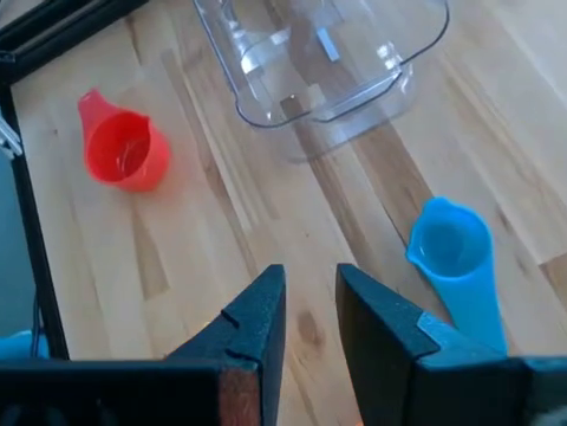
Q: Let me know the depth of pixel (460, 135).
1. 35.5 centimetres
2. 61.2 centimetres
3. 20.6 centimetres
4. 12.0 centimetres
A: 1
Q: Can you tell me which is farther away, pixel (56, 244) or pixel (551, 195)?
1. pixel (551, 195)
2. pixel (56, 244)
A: 2
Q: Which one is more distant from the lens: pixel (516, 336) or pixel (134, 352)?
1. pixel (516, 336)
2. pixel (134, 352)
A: 2
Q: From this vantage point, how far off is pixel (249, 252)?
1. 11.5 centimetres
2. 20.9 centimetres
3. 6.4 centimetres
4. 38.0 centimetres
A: 4
